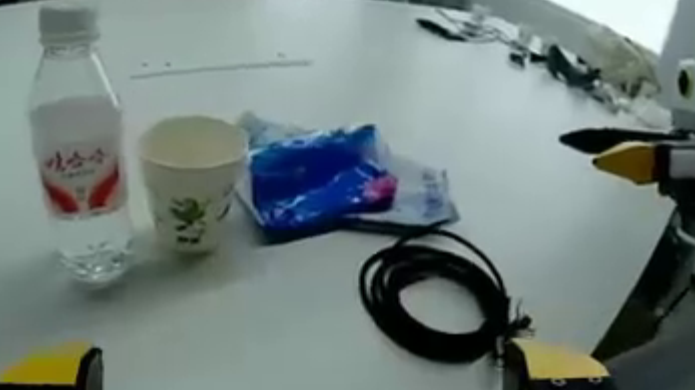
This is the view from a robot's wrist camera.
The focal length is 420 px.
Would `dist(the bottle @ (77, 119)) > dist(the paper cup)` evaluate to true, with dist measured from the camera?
no
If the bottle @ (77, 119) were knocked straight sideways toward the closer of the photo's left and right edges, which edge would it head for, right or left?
left
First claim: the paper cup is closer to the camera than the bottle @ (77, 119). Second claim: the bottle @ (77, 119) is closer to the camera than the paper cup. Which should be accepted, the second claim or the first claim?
the second claim
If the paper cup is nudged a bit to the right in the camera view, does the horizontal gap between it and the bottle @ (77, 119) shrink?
no
